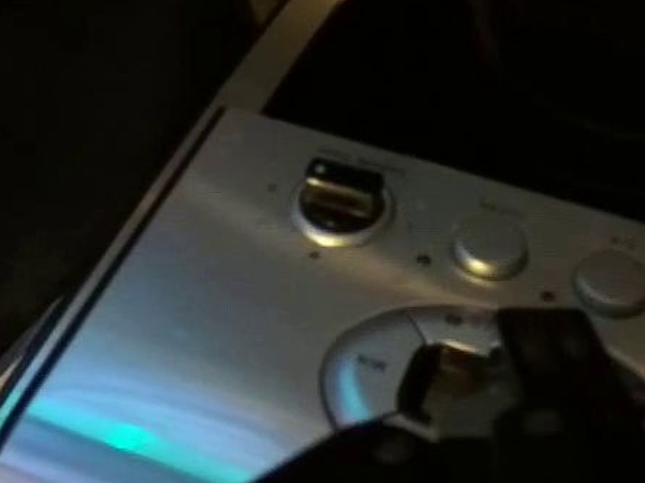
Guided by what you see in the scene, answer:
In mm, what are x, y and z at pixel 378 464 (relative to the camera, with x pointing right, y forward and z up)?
(6, 116, -25)

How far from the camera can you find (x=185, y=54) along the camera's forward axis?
0.482m

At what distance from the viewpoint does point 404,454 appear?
0.388 ft

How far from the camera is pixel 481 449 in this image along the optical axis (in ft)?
0.423

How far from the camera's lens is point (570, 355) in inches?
5.86

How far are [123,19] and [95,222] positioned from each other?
0.286 ft

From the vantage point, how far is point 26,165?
0.433 meters

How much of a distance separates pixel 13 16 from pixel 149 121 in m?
0.078

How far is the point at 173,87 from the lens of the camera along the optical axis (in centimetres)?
47.9

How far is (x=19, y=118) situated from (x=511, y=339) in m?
0.318

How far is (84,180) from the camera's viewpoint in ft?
1.484

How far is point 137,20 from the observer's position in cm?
45.8

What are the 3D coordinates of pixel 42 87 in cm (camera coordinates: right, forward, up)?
(-11.3, 43.2, 6.2)

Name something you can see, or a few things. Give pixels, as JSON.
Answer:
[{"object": "coffee maker", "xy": [234, 312]}]
